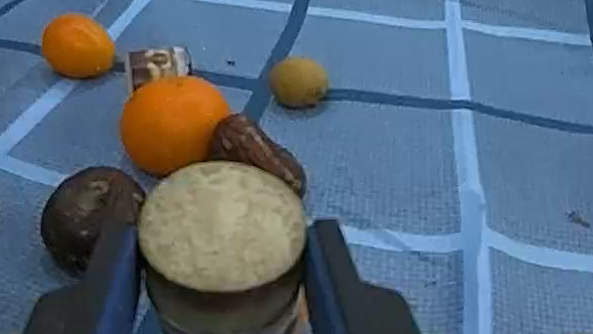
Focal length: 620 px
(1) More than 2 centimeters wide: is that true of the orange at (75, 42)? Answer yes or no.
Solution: yes
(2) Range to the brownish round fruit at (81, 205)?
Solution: roughly 21.1 centimeters
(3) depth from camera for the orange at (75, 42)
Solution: roughly 32.9 centimeters
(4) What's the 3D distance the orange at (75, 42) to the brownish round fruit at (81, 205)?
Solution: roughly 13.8 centimeters
